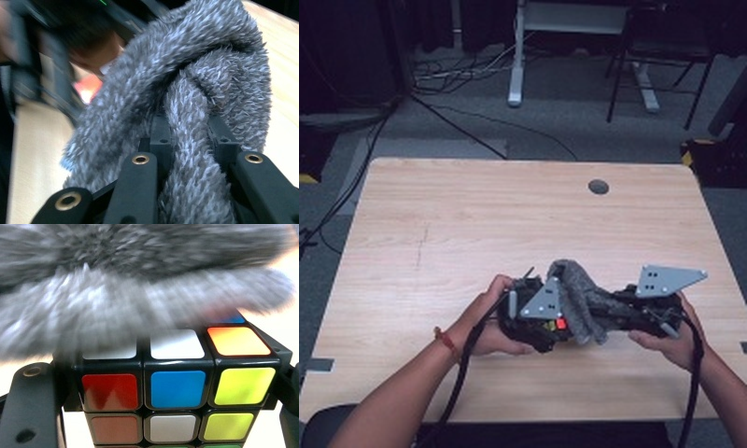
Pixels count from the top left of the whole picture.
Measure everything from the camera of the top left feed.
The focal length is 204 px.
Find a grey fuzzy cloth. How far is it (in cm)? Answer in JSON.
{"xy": [194, 93], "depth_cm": 8.8}
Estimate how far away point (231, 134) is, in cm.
7.8
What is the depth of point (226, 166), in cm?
7.5
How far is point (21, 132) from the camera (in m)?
0.253
